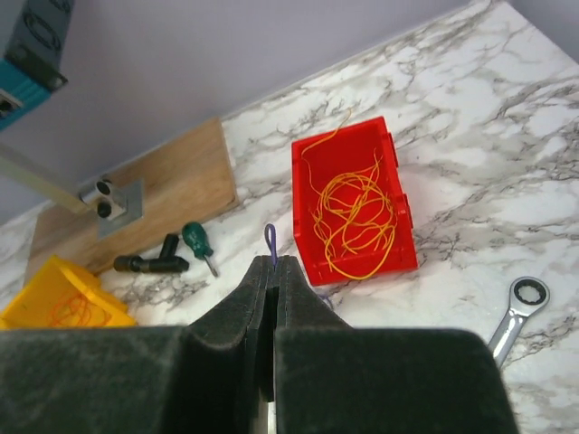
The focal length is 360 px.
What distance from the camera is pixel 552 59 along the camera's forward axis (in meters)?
0.468

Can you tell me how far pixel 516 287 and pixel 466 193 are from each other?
0.124 meters

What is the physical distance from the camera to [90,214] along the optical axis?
666 mm

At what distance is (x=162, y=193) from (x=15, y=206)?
0.427 meters

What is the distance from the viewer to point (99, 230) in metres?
0.632

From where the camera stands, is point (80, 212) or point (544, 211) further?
point (80, 212)

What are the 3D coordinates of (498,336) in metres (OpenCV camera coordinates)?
(0.196, 0.112, 0.334)

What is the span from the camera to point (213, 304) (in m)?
0.480

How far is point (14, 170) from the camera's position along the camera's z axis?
1.623 feet

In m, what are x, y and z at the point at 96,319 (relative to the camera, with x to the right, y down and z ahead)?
(-0.301, 0.155, 0.541)

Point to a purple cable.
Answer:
[270,240]

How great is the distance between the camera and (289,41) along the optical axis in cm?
59.6

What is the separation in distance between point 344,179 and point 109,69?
430mm

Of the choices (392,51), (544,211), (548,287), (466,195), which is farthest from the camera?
(392,51)

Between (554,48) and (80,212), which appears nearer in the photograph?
(554,48)

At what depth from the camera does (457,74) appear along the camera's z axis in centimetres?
51.6

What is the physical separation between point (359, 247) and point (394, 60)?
346 millimetres

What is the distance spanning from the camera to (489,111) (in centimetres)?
46.4
